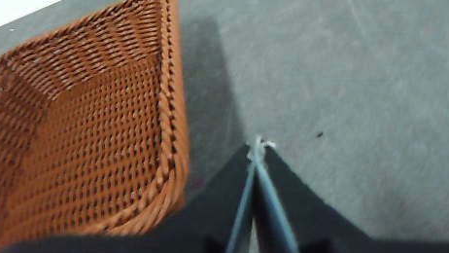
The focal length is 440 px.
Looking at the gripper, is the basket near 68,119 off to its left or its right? left
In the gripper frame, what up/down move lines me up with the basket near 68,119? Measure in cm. 11 down
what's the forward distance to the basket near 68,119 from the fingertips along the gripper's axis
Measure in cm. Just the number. 24
